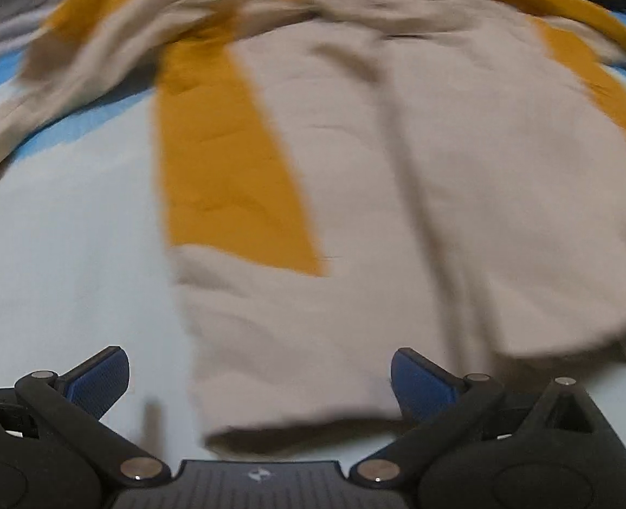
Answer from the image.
the spot at pixel 534,28 depth value: 40.2 cm.
Euclidean distance the spot at pixel 352,178 to the spot at pixel 534,28: 38.9 cm.
which farther the spot at pixel 340,2 vs the spot at pixel 352,178: The spot at pixel 340,2.
farther object (the spot at pixel 186,38 | the spot at pixel 40,357): The spot at pixel 186,38.
the spot at pixel 392,334 z distance from camera: 17.6 cm.
lens-to-spot at pixel 462,234 distance: 16.0 cm.
